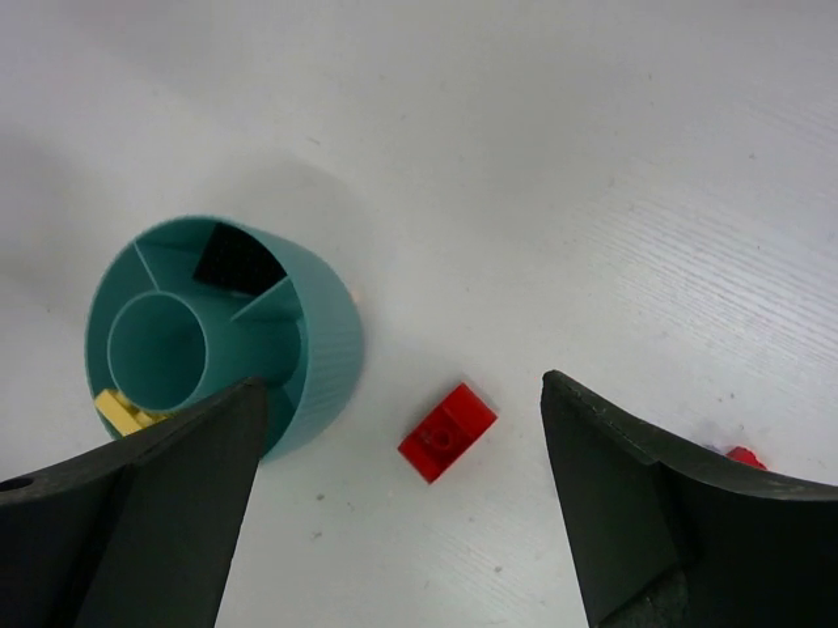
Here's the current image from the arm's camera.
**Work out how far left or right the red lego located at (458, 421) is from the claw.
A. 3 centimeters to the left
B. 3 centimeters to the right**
B

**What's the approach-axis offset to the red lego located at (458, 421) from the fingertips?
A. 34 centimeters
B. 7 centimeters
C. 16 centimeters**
B

